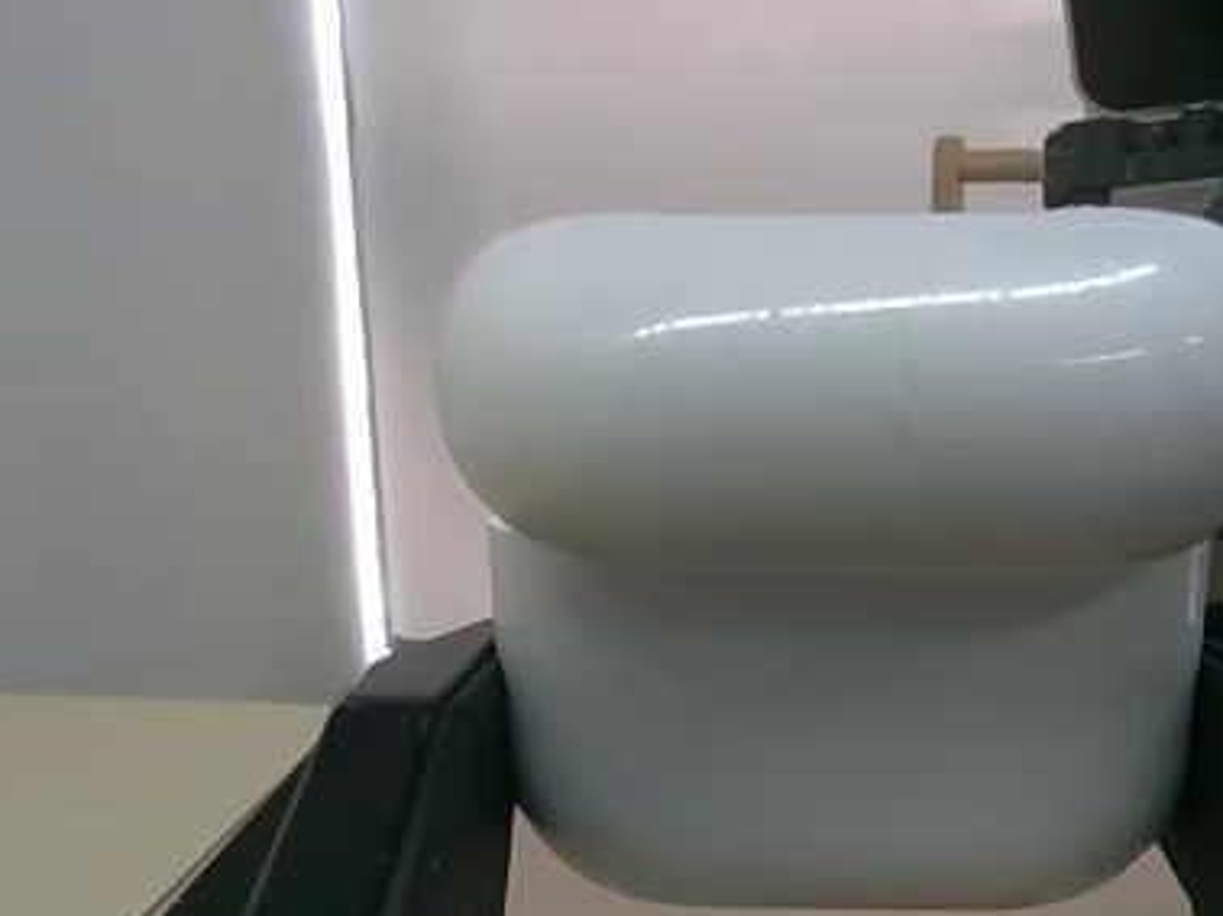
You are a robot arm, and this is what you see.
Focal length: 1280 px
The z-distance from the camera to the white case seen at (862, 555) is 0.077 m.
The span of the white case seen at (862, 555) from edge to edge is 0.048 m.
